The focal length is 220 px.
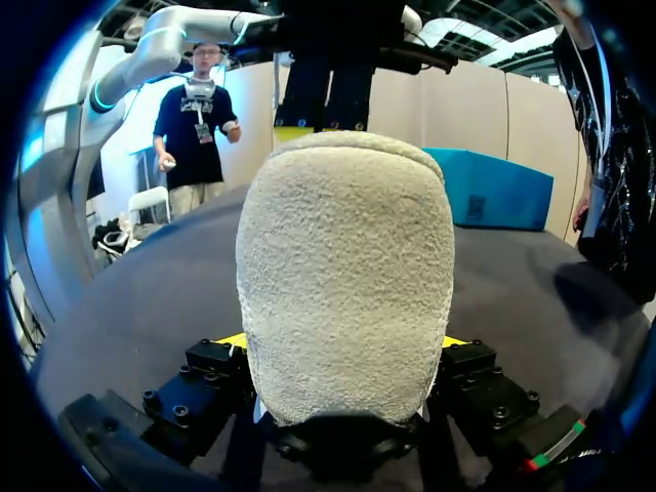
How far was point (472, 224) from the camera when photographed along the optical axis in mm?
358

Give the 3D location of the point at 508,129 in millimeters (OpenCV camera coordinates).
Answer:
(1469, -1082, 1245)

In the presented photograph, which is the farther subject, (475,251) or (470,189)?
(470,189)

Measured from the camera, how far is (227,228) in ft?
1.158

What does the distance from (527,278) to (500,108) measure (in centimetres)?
199.3

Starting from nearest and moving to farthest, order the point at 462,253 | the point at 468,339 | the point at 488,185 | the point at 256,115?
1. the point at 468,339
2. the point at 462,253
3. the point at 488,185
4. the point at 256,115

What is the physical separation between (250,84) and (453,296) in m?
2.182

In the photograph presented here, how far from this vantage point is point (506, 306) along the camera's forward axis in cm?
16.0

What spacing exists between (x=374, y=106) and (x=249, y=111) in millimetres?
1110

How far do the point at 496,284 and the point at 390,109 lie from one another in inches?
67.16

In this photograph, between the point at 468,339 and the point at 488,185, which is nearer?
the point at 468,339

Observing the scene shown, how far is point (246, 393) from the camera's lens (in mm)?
70

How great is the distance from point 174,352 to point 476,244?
1.271ft

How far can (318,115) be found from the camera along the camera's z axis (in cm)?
10.2

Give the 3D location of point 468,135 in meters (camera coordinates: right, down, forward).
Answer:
(1.088, -1.002, 1.428)

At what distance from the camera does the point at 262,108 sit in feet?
5.051

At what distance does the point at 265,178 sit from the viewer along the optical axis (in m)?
0.058

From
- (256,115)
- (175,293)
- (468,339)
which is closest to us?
(468,339)

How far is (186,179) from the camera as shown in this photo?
2.893 feet

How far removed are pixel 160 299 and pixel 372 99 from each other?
1.781 metres

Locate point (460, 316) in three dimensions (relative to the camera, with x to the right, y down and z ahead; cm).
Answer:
(10.1, 5.5, 15.9)

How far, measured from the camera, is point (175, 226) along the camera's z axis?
15.04 inches

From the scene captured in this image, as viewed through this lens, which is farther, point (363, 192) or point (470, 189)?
point (470, 189)
